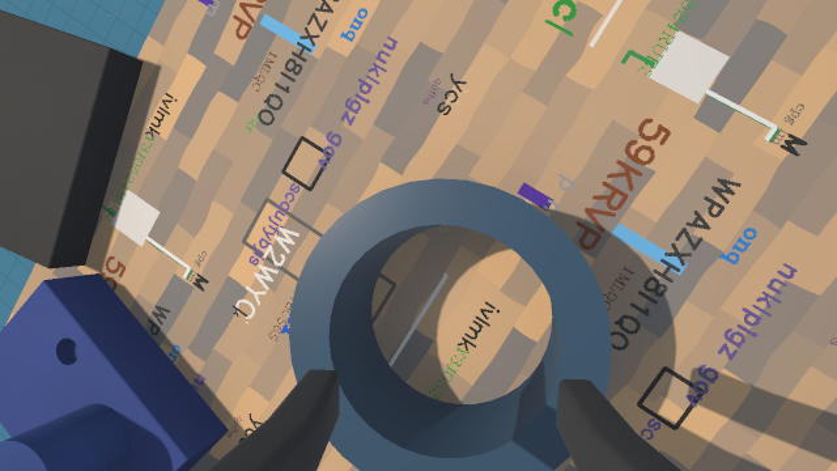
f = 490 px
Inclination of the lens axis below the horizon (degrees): 78
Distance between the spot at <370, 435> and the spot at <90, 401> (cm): 13.3
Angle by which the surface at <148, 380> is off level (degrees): 90
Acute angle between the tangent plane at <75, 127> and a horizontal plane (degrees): 0
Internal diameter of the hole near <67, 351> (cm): 1.2
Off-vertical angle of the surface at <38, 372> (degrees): 90
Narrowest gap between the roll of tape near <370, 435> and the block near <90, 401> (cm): 7.0
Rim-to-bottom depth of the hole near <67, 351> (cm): 0.6
